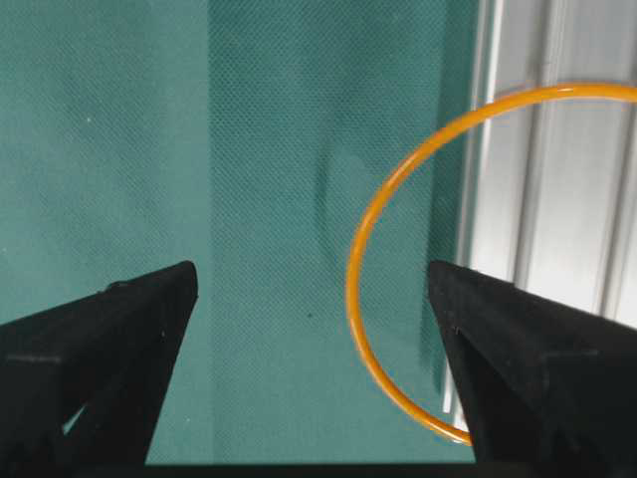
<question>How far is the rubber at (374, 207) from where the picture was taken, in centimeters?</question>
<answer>Around 21.2cm.</answer>
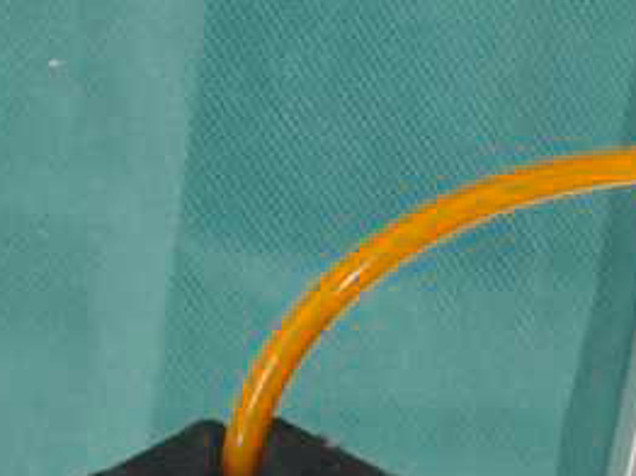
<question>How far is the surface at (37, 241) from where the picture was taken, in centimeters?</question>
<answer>Around 27.9cm.</answer>
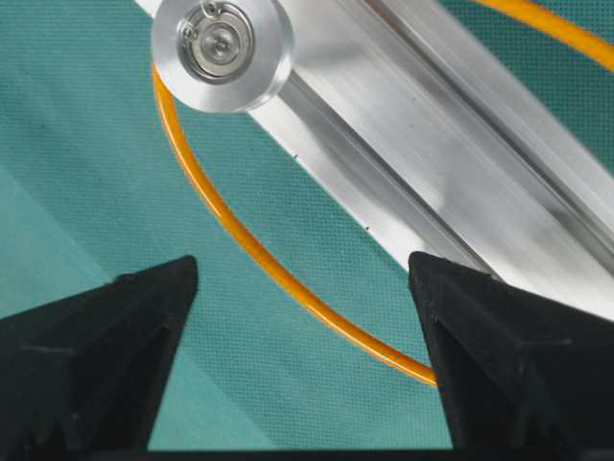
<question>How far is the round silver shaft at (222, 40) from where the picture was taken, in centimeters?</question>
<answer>Around 14.3cm.</answer>
